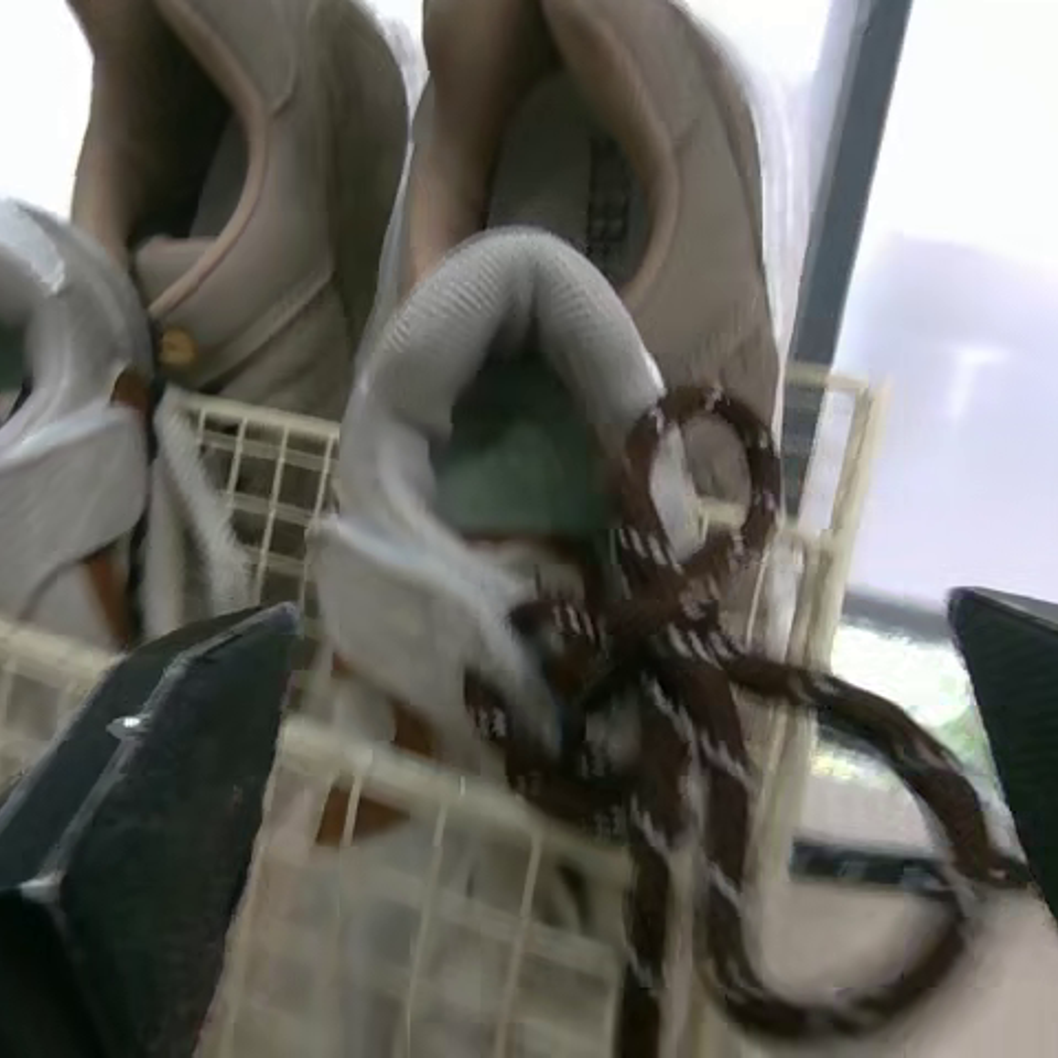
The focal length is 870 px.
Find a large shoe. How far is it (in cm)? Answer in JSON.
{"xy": [587, 122], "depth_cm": 18.3}
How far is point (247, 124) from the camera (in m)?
0.207
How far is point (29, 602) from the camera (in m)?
0.170
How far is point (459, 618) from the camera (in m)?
0.120
